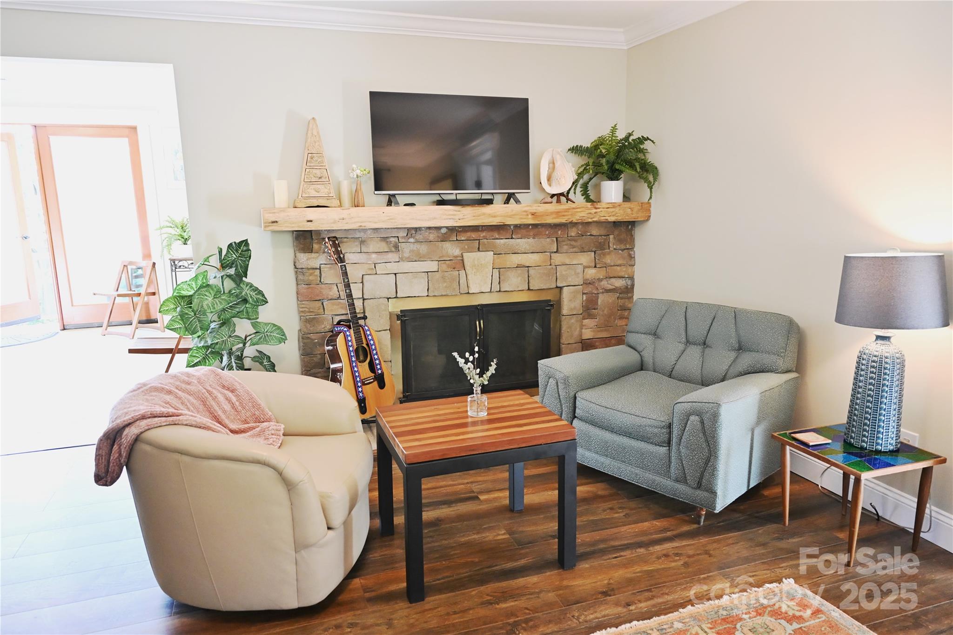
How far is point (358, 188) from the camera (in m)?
3.622
